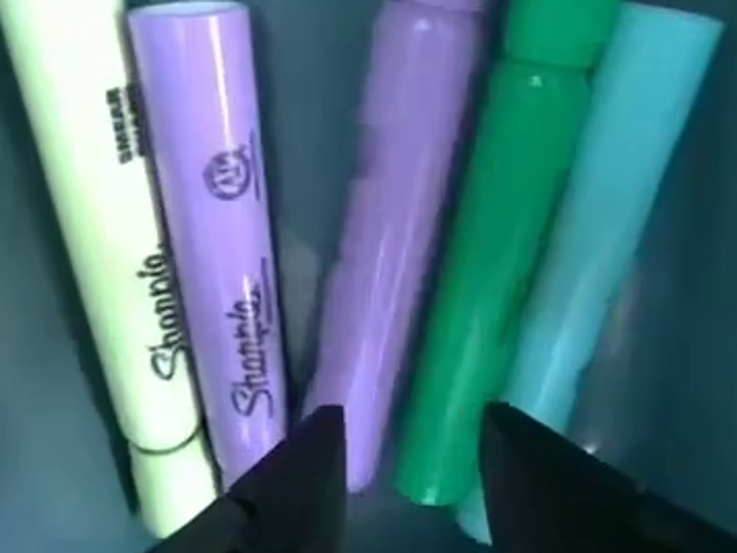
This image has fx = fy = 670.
If the photo is rotated 180 degrees, on which side of the purple Sharpie marker at [203, 235] does the yellow-green marker at [85, 191] appear, left or right?
=> Right.
For someone standing in front of the camera and facing it, is the purple Sharpie marker at [203, 235] to their left or right?
=> Right.
